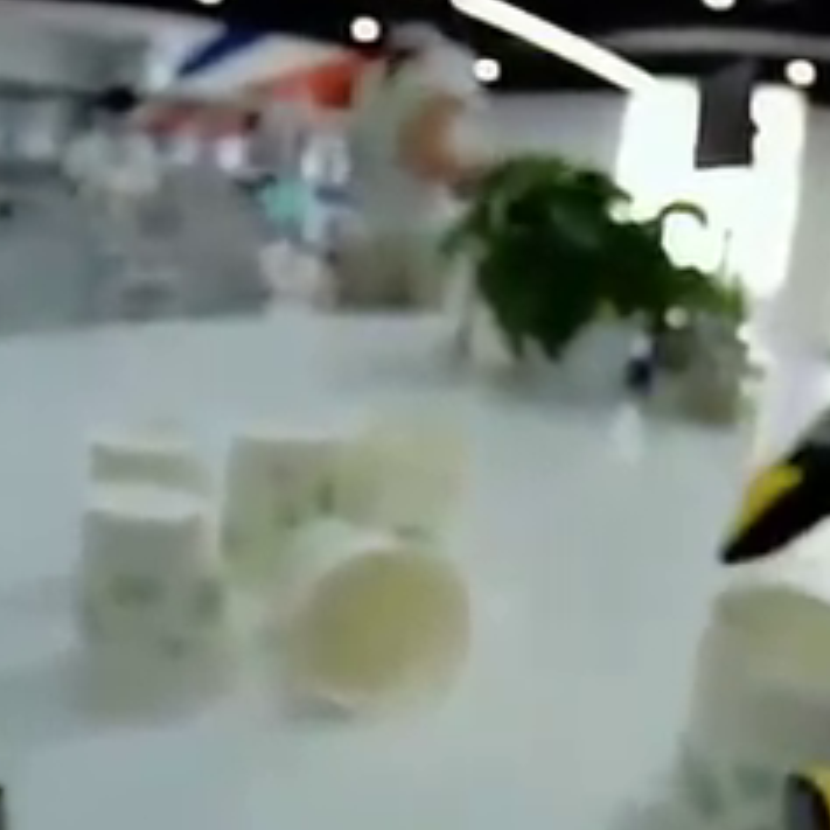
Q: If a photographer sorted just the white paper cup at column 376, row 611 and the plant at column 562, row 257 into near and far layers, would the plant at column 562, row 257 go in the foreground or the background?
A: the background
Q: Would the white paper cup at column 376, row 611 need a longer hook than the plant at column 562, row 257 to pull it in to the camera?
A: no
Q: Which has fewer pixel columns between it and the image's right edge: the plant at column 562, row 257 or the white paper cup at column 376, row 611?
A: the plant
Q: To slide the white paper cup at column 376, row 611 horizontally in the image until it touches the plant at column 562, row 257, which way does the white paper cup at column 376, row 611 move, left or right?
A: right
